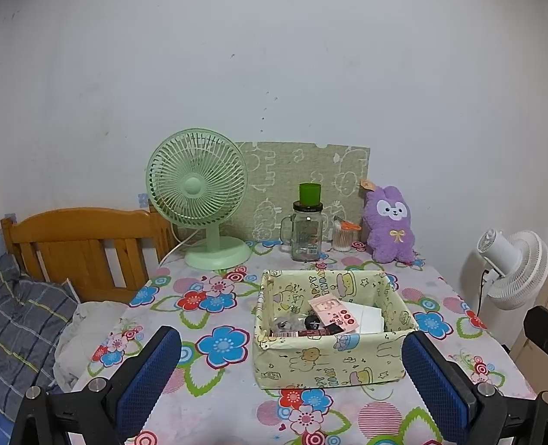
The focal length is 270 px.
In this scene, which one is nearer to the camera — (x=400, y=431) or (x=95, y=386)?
(x=95, y=386)

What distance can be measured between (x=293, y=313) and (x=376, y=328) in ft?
0.469

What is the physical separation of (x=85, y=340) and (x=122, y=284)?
16.00 inches

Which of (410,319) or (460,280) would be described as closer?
(410,319)

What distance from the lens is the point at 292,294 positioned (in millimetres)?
406

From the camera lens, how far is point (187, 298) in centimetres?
49.6

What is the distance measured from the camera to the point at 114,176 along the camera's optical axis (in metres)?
0.728

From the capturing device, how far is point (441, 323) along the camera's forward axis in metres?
0.395

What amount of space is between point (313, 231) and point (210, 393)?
44.0 centimetres

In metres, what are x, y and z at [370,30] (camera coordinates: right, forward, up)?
(0.262, 0.587, 0.567)

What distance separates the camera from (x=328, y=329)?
0.951 ft

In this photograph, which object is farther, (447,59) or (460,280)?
(460,280)

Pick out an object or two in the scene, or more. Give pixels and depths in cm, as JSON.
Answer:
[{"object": "purple plush bunny", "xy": [390, 227], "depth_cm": 63.8}, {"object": "pale yellow fabric box", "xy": [330, 361], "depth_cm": 26.7}, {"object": "green desk fan", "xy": [200, 197], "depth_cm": 51.8}, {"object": "white floor fan", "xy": [512, 266], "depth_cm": 58.5}, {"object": "small orange-lidded jar", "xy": [345, 236], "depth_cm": 69.3}]

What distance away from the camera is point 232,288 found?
534 mm

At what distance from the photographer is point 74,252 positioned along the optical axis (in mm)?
780

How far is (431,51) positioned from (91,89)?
1067 millimetres

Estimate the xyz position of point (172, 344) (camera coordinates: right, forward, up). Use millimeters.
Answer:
(-44, 98, -50)

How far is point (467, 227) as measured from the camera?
2.494 ft
